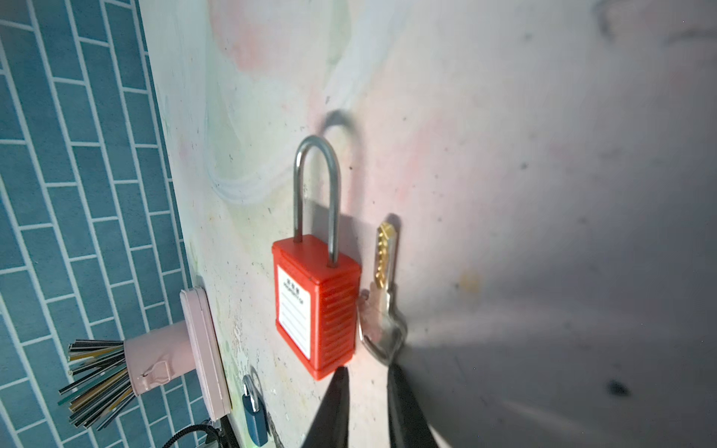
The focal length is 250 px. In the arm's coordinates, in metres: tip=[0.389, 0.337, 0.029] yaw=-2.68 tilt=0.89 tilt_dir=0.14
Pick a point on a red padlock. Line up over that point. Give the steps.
Red padlock: pixel (314, 280)
Spot straight below the gripper: (380, 366)
Error right in the image ≈ -0.013 m
Error up in the image ≈ 0.035 m
Image right, in the arm's axes = (cos(yaw), sin(yaw)) = (cos(-2.68), sin(-2.68)) = (-0.895, -0.445)
Image up, in the arm's axes = (-sin(yaw), cos(yaw)) = (0.445, -0.895)
Move = error right · image right + error up · image up = -0.013 · (-0.895, -0.445) + 0.035 · (0.445, -0.895) = (0.027, -0.026) m
Target = tip + move = (0.389, 0.337) + (0.027, -0.026) = (0.416, 0.311) m
Length of the move = √(0.027² + (-0.026)²) = 0.037 m
Already lined up (within 0.02 m)? 0.037 ≥ 0.02, so no
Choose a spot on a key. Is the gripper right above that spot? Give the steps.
Key: pixel (382, 325)
Spot straight below the gripper: (380, 366)
Error right in the image ≈ 0.003 m
Error up in the image ≈ 0.019 m
Image right, in the arm's axes = (cos(yaw), sin(yaw)) = (cos(-2.68), sin(-2.68)) = (-0.895, -0.445)
Image up, in the arm's axes = (-sin(yaw), cos(yaw)) = (0.445, -0.895)
Move = error right · image right + error up · image up = 0.003 · (-0.895, -0.445) + 0.019 · (0.445, -0.895) = (0.006, -0.018) m
Target = tip + move = (0.389, 0.337) + (0.006, -0.018) = (0.395, 0.319) m
Length of the move = √(0.006² + (-0.018)²) = 0.019 m
Lined up (within 0.02 m)? 0.019 < 0.02, so yes
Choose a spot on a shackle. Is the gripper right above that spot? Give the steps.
Shackle: pixel (312, 140)
Spot straight below the gripper: (380, 366)
Error right in the image ≈ -0.025 m
Error up in the image ≈ 0.080 m
Image right, in the arm's axes = (cos(yaw), sin(yaw)) = (cos(-2.68), sin(-2.68)) = (-0.895, -0.445)
Image up, in the arm's axes = (-sin(yaw), cos(yaw)) = (0.445, -0.895)
Move = error right · image right + error up · image up = -0.025 · (-0.895, -0.445) + 0.080 · (0.445, -0.895) = (0.058, -0.060) m
Target = tip + move = (0.389, 0.337) + (0.058, -0.060) = (0.447, 0.277) m
Length of the move = √(0.058² + (-0.060)²) = 0.083 m
Lined up (within 0.02 m)? 0.083 ≥ 0.02, so no
